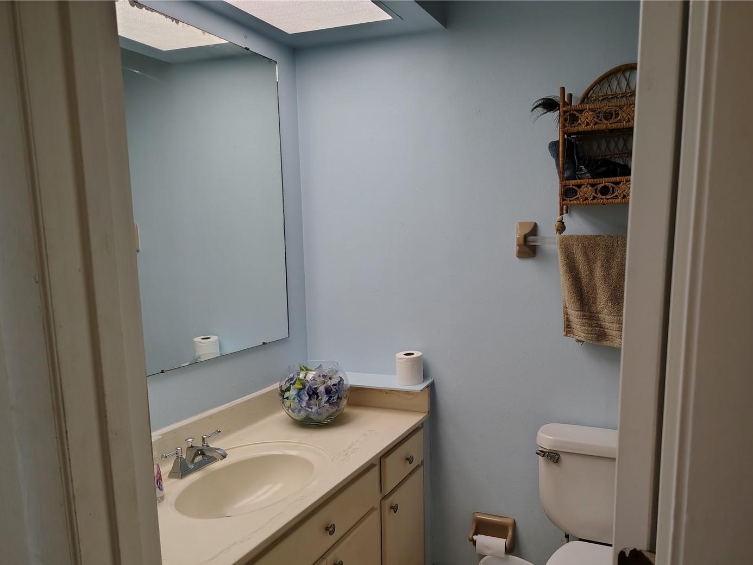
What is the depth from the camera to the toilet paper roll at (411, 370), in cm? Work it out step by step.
Opposite edges: (409, 350), (409, 386)
True span parallel to the image plane ≈ 13.7 cm
Span in pixels = 386 − 350 = 36 px
Focal length ≈ 600 px
Distance = focal length × true span / span in pixels = 600 × 13.7 / 36 = 228.3 cm
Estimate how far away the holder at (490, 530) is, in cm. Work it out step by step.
Opposite edges: (468, 533), (515, 542)
True span parallel to the image plane ≈ 18.5 cm
Span in pixels = √((515 − 468)² + (542 − 533)²) = 48 px
Distance = focal length × true span / span in pixels = 600 × 18.5 / 48 = 231.2 cm
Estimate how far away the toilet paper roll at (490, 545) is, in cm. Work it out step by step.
Opposite edges: (474, 544), (505, 546)
True span parallel to the image plane ≈ 11.8 cm
Span in pixels = √((505 − 474)² + (546 − 544)²) = 31 px
Distance = focal length × true span / span in pixels = 600 × 11.8 / 31 = 228.4 cm
